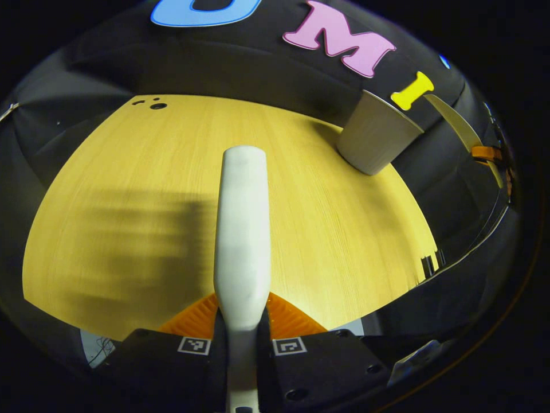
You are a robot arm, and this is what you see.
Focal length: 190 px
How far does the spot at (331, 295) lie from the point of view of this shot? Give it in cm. The camera is 24.0 centimetres from the spot at (331, 295).
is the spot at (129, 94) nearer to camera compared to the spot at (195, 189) no
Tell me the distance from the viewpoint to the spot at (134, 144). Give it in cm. Its depth is about 27.0 centimetres.
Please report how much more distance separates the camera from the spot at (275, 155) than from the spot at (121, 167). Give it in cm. It's 17.2 centimetres farther away.
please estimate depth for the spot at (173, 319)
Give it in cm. I'd say 7.9 centimetres.
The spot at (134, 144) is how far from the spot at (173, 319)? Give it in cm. Best guess: 36.8 centimetres.
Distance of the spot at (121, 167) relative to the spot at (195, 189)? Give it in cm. 15.3 centimetres or so.
